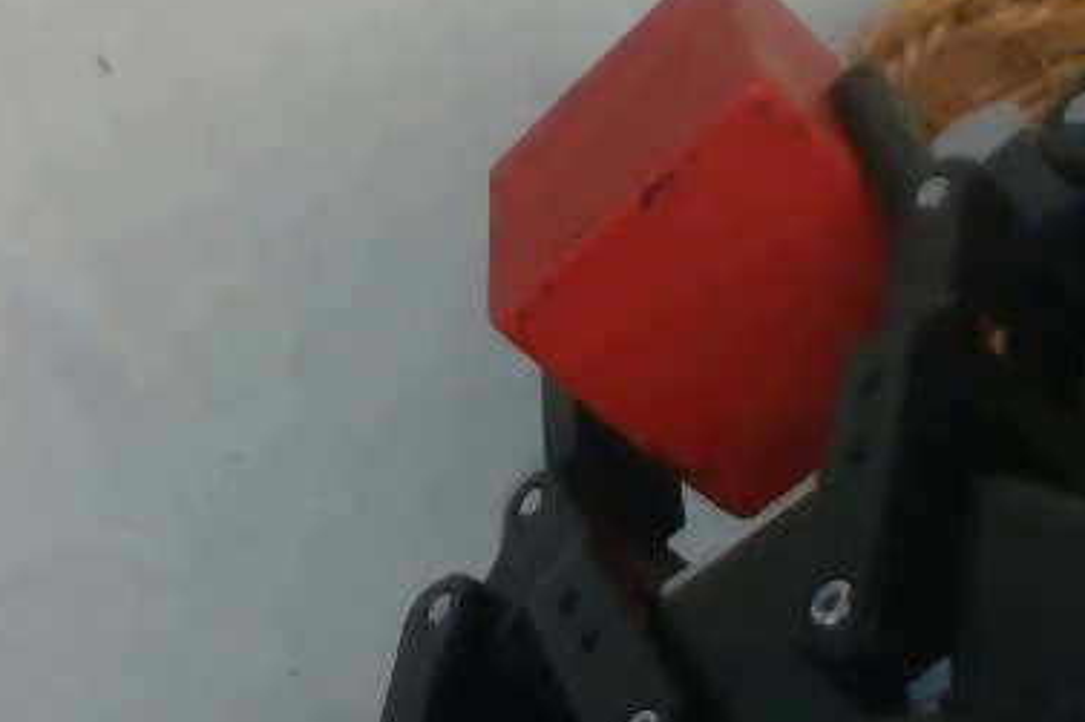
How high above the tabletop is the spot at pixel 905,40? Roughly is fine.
Its height is 6 centimeters.
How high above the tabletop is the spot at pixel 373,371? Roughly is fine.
Its height is 0 centimeters.
